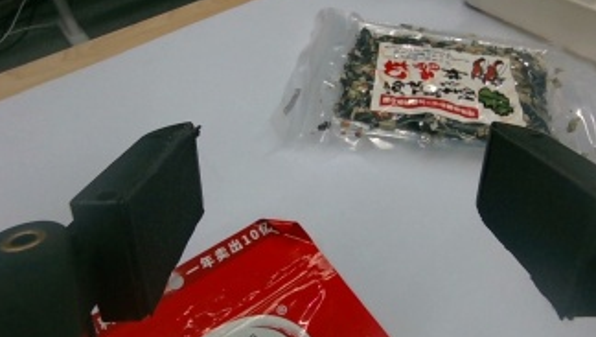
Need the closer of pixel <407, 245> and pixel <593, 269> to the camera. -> pixel <593, 269>
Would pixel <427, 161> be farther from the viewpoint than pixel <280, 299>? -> yes
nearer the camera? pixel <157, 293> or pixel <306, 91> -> pixel <157, 293>
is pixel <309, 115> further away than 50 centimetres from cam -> no
